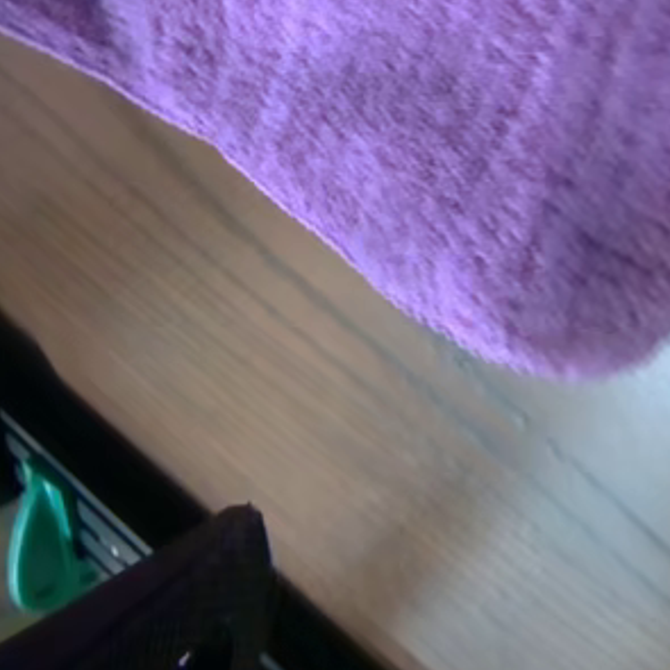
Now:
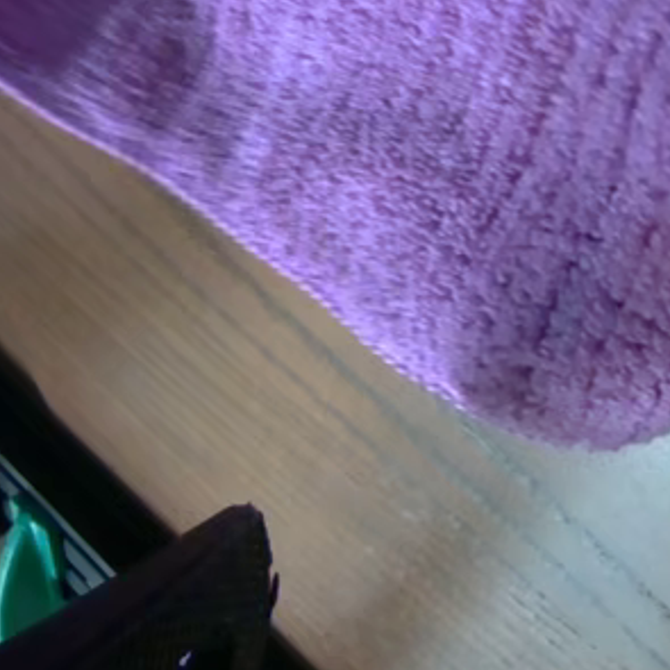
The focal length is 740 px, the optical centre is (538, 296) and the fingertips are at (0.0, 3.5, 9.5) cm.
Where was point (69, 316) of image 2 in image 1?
[76, 284]
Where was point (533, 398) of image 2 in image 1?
[525, 332]
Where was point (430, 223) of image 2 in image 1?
[428, 176]
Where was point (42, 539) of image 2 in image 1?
[55, 499]
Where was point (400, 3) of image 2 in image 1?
out of view
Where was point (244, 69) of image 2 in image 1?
[257, 40]
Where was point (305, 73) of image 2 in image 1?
[314, 42]
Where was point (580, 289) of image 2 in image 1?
[561, 231]
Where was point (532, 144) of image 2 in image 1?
[520, 99]
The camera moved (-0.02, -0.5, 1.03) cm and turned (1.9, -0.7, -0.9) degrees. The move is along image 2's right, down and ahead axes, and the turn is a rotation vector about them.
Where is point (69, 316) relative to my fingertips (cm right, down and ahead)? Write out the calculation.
Match in image 1: (76, 284)
Lens distortion: small
Corrected for the turn = (76, 284) rotated by (-1.9, 0.7, 0.9) degrees = (89, 301)
Parallax in x = 89 - 69 = 20 px
Pixels from centre = 89 - 538 = -449 px
Depth = (focal length * move right - pixels from centre * move ahead) / parallax = (740 * (-0.02) - (-449) * 1.03) / 20 = (-14.8 - (-462.47)) / 20 = 447.67 / 20 = 22.4 cm
Right of the camera ≈ -14.4 cm
Down from the camera ≈ 0.6 cm
Offset = (right, down, depth) - fingertips = (-14.4, 0.6, 22.4) - (0.0, 3.5, 9.5) = (-14.4, -2.9, 12.9) cm
Between the fingers? no
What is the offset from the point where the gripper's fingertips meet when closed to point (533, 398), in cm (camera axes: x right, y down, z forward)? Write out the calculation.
Match in image 1: (525, 332)
Lens distortion: small
Corrected for the turn = (525, 332) rotated by (-1.9, 0.7, 0.9) degrees = (533, 357)
Parallax in y = 357 - 398 = -41 px
Pixels from centre = 357 - 296 = 61 px
Depth = (focal length * move down - pixels from centre * move ahead) / parallax = (740 * (-0.5) - 61 * 1.03) / (-41) = (-370 - 62.83) / (-41) = -432.83 / (-41) = 10.6 cm
Right of the camera = (x - centre x) * depth / focal length = (533 - 538) * 10.6 / 740 = -0.1 cm
Down from the camera = (y - centre y) * depth / focal length = (398 - 296) * 10.6 / 740 = 1.5 cm
Offset = (right, down, depth) - fingertips = (-0.1, 1.5, 10.6) - (0.0, 3.5, 9.5) = (-0.1, -2.0, 1.1) cm
Between the fingers? no
